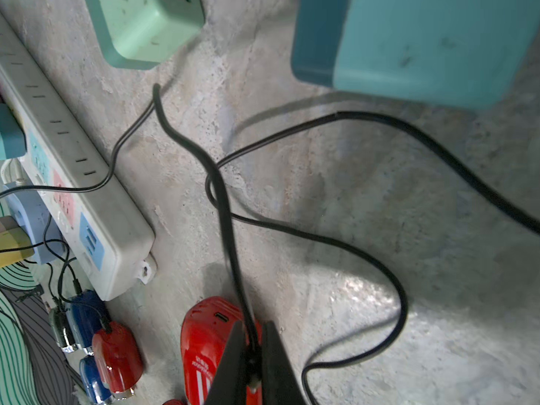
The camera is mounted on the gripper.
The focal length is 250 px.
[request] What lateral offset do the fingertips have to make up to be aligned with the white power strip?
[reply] 9.7 centimeters left
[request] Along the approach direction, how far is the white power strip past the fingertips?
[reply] 7.6 centimeters
